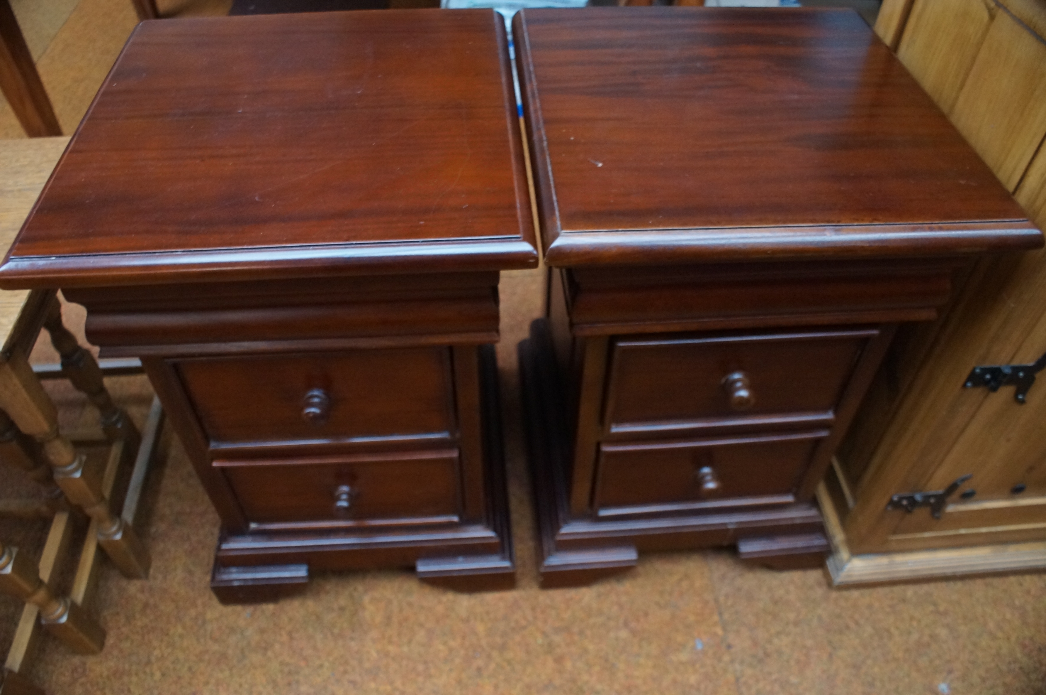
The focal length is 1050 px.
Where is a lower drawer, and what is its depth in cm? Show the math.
Position in the image: (347, 487)
Edge pixels: (232, 489), (458, 485)
Apparent size = √((458 - 232)² + (489 - 485)²) = 226 px
Actual size ≈ 27.2 cm
Distance = focal length × actual size / apparent size = 1050 × 27.2 / 226 = 126.4 cm
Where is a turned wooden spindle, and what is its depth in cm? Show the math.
Position in the image: (88, 377)
Edge pixels: (47, 310), (132, 446)
Apparent size = √((132 - 47)² + (446 - 310)²) = 160 px
Actual size ≈ 22.1 cm
Distance = focal length × actual size / apparent size = 1050 × 22.1 / 160 = 145.0 cm
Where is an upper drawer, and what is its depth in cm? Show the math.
Position in the image: (322, 396)
Edge pixels: (190, 398), (450, 394)
Apparent size = √((450 - 190)² + (398 - 394)²) = 260 px
Actual size ≈ 28.0 cm
Distance = focal length × actual size / apparent size = 1050 × 28.0 / 260 = 113.1 cm
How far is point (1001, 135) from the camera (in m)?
1.07
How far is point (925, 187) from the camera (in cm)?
103.0
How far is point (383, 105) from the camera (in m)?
1.12
